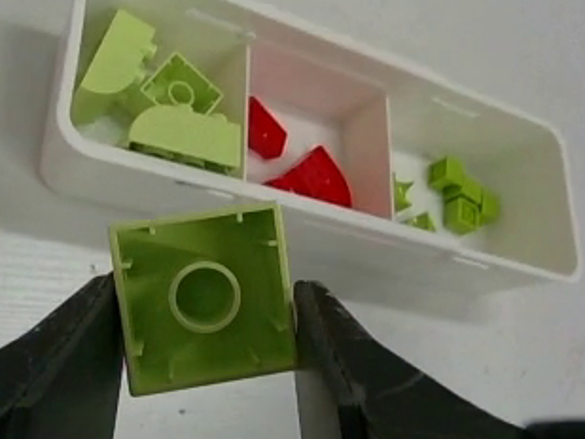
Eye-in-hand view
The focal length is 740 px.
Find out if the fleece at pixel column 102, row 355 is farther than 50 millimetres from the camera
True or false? I can't see the fleece here.
